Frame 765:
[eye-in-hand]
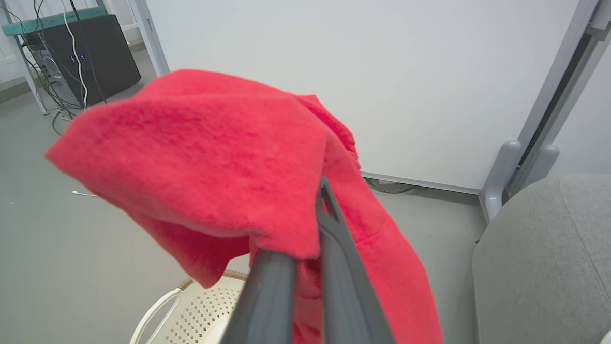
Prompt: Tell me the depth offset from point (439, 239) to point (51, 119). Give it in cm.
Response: 78.9

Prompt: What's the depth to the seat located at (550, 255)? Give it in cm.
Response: 27.5

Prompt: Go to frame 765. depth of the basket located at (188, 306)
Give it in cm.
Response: 45.7

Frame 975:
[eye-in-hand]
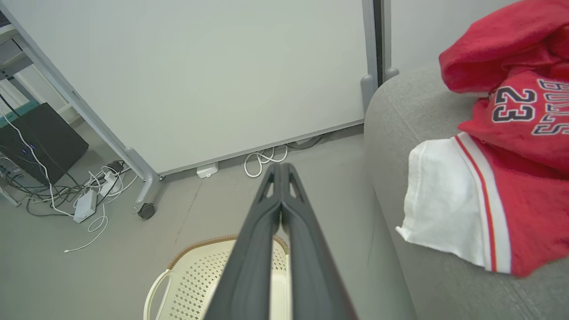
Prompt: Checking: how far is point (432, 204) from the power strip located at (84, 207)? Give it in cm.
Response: 147.6

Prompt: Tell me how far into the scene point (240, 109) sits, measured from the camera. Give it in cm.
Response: 77.3

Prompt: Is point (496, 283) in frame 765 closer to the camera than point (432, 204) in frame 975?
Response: no

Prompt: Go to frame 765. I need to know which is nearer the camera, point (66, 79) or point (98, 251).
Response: point (98, 251)

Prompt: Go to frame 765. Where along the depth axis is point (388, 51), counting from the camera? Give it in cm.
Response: 54.5

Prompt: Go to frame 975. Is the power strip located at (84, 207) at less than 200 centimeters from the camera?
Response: yes

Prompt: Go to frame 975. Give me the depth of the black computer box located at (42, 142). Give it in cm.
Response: 152.7

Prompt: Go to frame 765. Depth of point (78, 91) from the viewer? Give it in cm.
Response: 145.9

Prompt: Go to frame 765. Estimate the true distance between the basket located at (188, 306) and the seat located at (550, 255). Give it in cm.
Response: 55.0

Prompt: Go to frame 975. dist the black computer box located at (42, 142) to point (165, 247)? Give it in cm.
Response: 164.6

